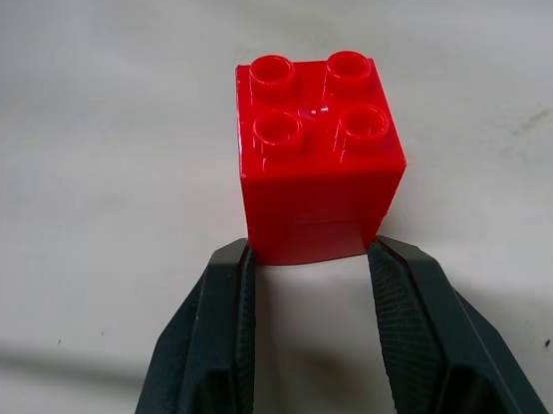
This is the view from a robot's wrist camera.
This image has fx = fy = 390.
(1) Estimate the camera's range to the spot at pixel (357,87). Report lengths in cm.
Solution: 8.2
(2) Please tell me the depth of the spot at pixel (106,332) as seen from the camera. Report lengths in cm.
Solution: 9.0
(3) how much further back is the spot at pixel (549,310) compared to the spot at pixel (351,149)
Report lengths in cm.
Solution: 2.1
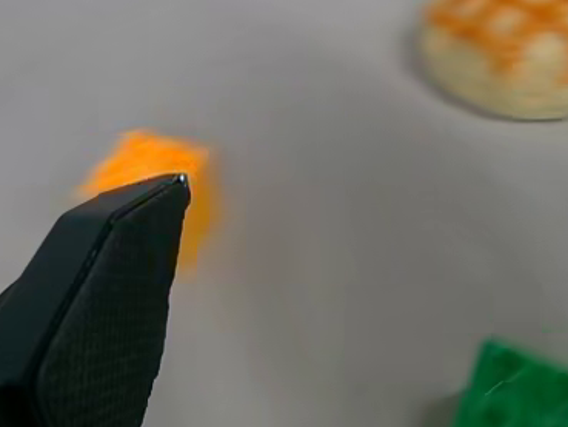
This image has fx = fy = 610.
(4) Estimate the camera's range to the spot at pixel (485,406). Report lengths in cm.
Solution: 14.9
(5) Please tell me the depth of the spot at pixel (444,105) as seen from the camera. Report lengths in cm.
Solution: 26.1
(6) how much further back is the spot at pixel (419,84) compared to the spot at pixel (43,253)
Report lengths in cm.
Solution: 19.8
